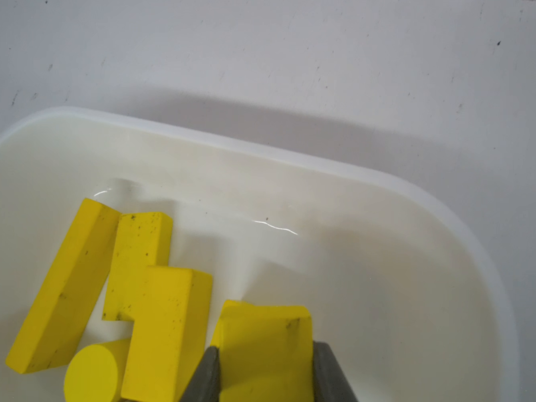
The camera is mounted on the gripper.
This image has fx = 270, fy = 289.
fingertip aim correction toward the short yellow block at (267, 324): Right: 1 mm, up: 20 mm
